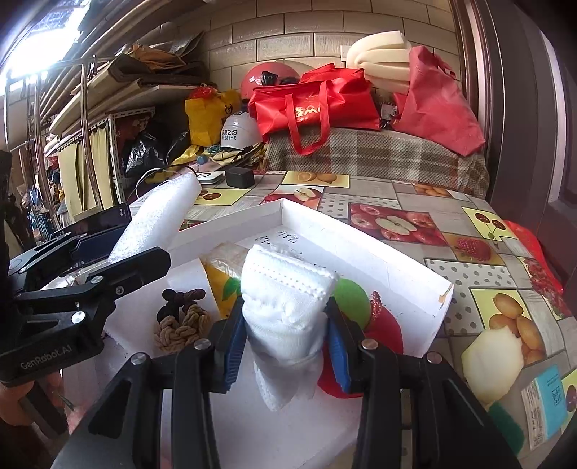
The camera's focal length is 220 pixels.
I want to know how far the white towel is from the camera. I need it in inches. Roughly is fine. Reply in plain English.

About 4in.

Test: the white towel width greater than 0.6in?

yes

